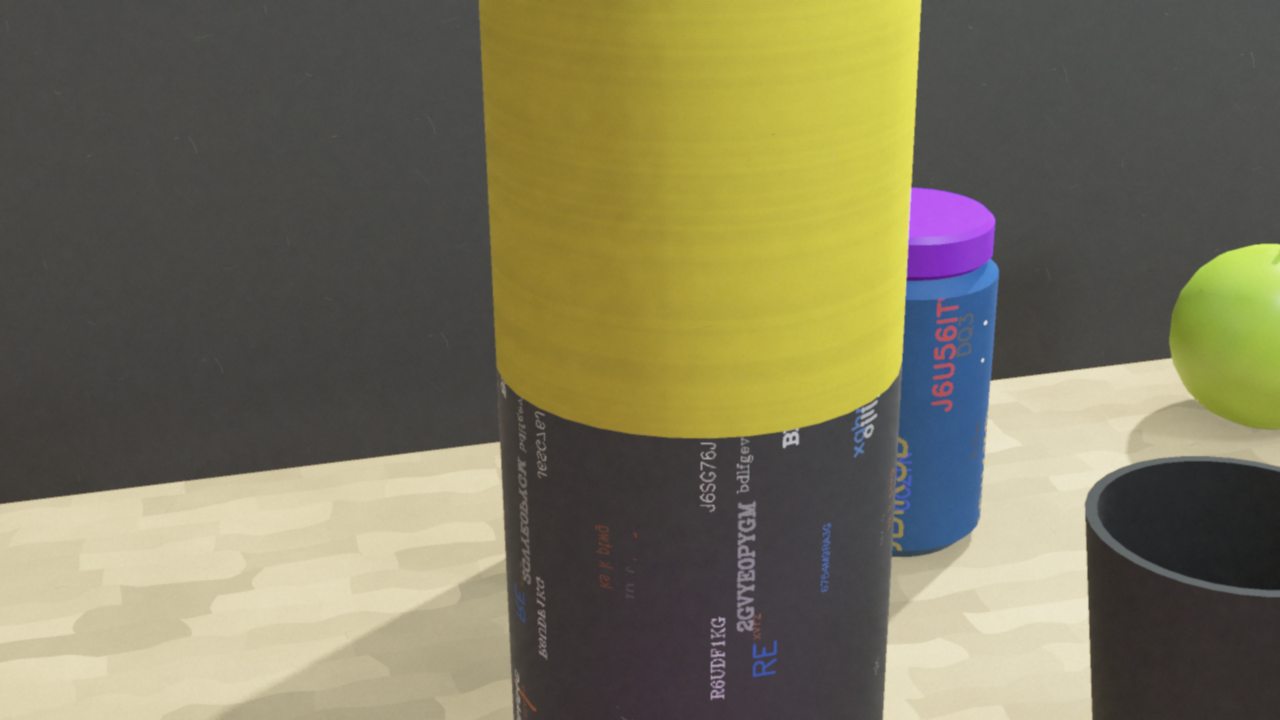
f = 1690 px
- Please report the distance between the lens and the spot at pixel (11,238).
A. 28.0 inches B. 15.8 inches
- A. 28.0 inches
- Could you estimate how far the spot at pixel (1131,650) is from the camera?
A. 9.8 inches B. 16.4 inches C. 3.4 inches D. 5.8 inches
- B. 16.4 inches
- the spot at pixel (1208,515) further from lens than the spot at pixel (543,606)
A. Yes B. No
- A. Yes
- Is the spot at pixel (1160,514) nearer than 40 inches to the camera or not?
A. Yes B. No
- A. Yes
